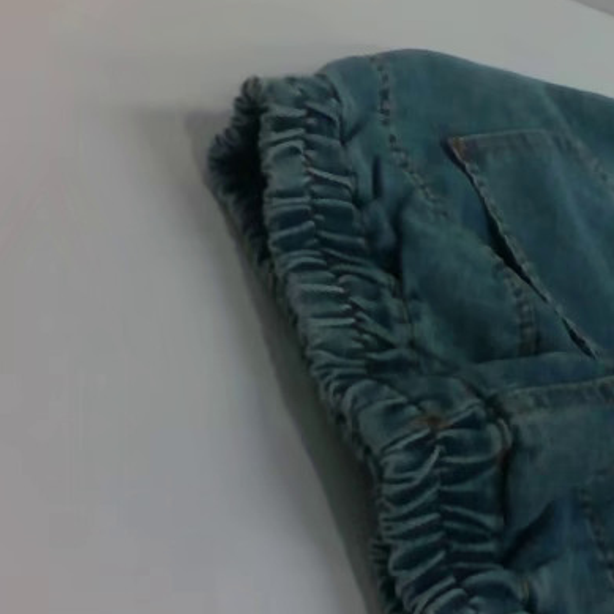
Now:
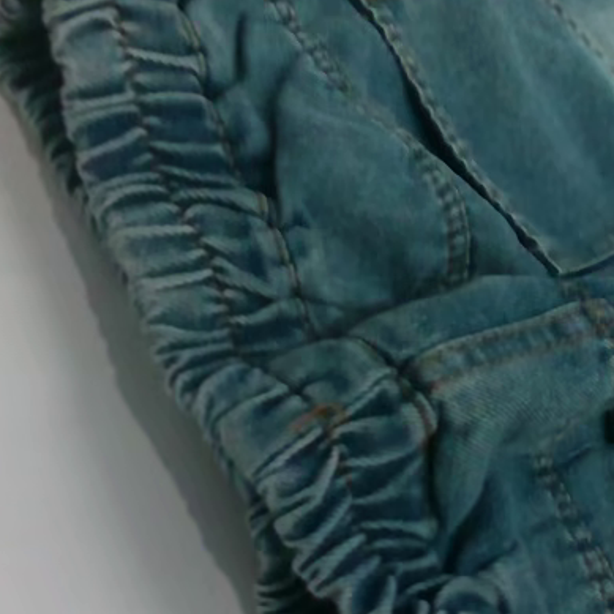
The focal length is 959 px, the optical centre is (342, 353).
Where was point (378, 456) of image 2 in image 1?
[466, 457]
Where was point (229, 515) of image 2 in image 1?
[353, 499]
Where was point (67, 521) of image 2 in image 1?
[246, 480]
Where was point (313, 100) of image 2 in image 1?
[425, 218]
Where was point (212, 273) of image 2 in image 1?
[355, 321]
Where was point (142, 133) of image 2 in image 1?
[313, 224]
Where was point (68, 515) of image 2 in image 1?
[247, 476]
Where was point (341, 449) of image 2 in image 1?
[441, 448]
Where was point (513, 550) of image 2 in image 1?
[560, 556]
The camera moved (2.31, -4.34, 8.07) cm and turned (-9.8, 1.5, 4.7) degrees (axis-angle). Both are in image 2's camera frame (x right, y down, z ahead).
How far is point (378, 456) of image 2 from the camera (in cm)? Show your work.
Match in image 1: (466, 457)
Lens distortion: small
Without the rotation = (466, 457) rotated by (9.8, -1.5, -4.7) degrees = (442, 283)
Shift in y = 283 - 456 = -173 px
Pixels from centre = 283 - 353 = -70 px
Depth = (focal length × move down - pixels from centre × move ahead) / shift = (959 × (-4.34) - (-70) × 8.07) / (-173) = (-4162.06 - (-564.9)) / (-173) = -3597.16 / (-173) = 20.8 cm
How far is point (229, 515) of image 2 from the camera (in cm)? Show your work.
Match in image 1: (353, 499)
Lens distortion: small
Without the rotation = (353, 499) rotated by (9.8, -1.5, -4.7) degrees = (333, 334)
Shift in y = 334 - 515 = -181 px
Pixels from centre = 334 - 353 = -19 px
Depth = (focal length × move down - pixels from centre × move ahead) / shift = (959 × (-4.34) - (-19) × 8.07) / (-181) = (-4162.06 - (-153.33)) / (-181) = -4008.73 / (-181) = 22.1 cm
